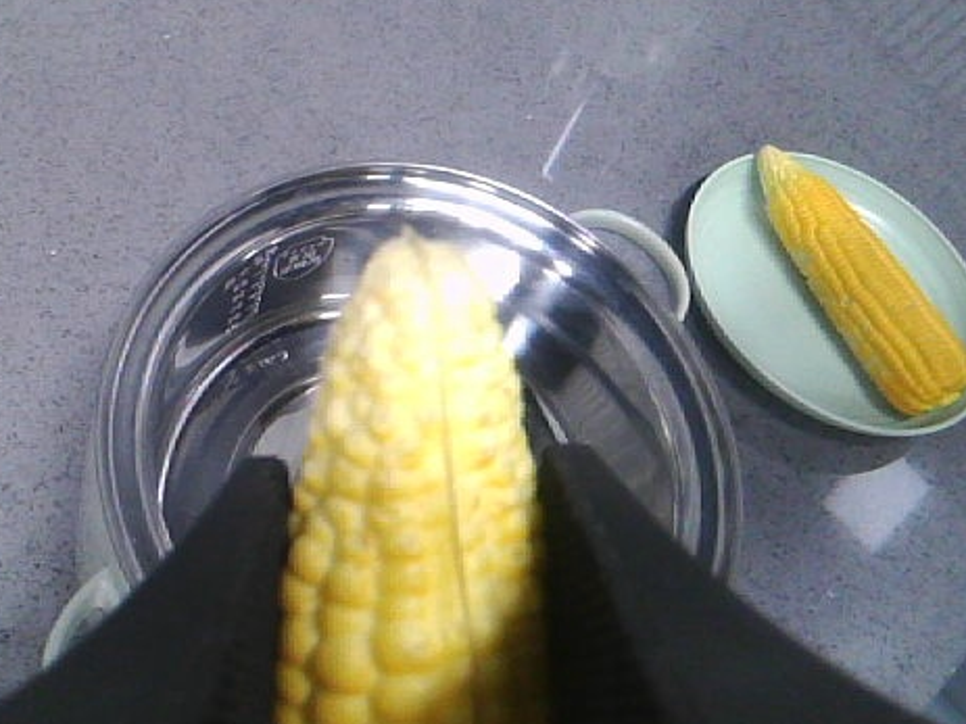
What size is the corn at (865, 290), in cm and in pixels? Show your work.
Real size ~ 18.5 cm
Endpoints: (761, 149), (948, 403)
Apparent size = sqrt((948 - 761)**2 + (403 - 149)**2) = 315 px
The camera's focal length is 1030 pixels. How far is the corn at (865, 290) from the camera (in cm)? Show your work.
Depth = focal length * real size / apparent size = 1030 * 18.5 / 315 = 60.5 cm
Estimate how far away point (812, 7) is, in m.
0.81
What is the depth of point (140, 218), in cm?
54.5
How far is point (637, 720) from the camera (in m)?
0.07
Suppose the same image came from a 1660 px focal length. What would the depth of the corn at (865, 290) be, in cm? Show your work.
Depth = focal length * real size / apparent size = 1660 * 18.5 / 315 = 97.5 cm
